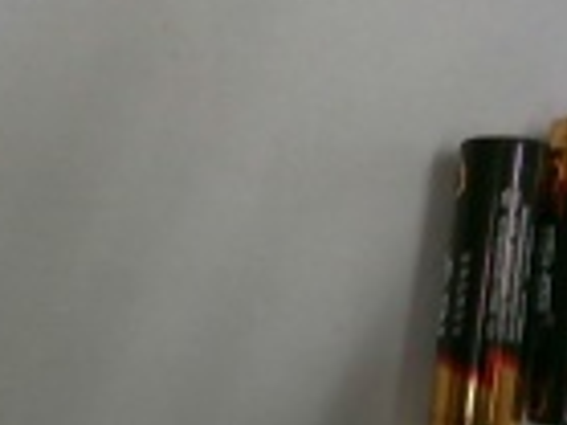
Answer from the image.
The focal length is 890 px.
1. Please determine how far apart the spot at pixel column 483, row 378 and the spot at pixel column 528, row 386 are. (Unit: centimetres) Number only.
0.7
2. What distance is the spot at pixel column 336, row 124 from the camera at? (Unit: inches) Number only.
6.0
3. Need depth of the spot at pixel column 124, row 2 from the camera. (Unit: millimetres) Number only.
153
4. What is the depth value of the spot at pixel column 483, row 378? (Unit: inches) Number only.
5.5
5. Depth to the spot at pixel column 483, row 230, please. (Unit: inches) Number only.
5.5
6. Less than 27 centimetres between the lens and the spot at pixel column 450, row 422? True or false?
true
